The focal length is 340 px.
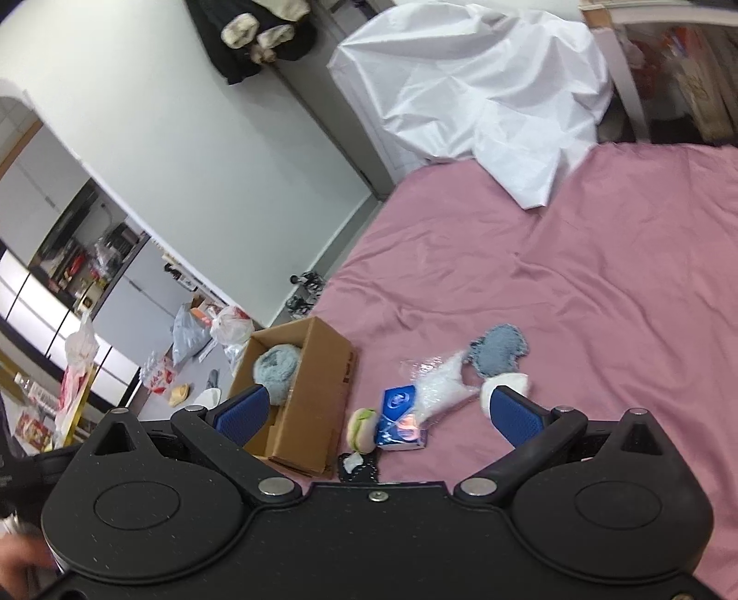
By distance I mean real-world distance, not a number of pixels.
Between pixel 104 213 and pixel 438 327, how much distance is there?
3.002 metres

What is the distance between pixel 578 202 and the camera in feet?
1.308

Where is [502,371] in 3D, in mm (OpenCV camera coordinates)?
(122, 66, 322)

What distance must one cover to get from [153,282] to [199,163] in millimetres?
1353

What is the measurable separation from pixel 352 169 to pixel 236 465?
5.989 ft

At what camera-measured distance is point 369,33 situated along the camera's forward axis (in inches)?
25.75

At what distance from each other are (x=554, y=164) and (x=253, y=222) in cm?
130.7

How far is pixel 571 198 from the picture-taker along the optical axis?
1.335ft

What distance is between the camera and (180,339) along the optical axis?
2.003 metres

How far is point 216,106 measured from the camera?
1202 mm

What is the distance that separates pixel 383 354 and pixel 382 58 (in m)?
0.689

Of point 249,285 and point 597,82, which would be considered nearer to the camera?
point 597,82

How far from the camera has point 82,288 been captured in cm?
197.3

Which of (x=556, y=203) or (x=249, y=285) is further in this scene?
(x=249, y=285)

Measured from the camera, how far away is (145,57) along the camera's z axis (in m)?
0.913

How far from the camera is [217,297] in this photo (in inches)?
63.18

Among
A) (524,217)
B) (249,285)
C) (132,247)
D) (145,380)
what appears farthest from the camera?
(132,247)

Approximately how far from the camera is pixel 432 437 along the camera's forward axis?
0.341m

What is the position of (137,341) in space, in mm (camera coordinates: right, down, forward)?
(-1812, 282, 2114)

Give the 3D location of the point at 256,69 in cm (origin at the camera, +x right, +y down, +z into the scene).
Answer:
(-54.2, -104.1, 119.9)

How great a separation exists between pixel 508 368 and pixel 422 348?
0.126 meters

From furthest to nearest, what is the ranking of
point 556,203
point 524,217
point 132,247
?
point 132,247 → point 524,217 → point 556,203
